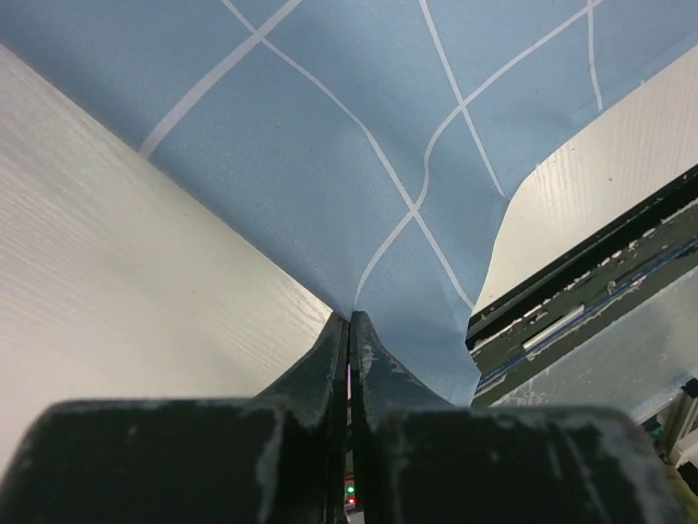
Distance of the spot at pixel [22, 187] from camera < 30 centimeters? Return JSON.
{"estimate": true}

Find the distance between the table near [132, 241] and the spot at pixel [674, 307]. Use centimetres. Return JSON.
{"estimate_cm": 56.3}

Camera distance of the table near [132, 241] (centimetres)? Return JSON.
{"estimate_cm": 19.4}

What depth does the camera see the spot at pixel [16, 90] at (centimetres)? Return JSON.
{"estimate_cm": 14.5}

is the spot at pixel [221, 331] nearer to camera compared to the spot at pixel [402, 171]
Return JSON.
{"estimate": false}

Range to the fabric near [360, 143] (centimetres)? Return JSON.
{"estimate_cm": 19.1}

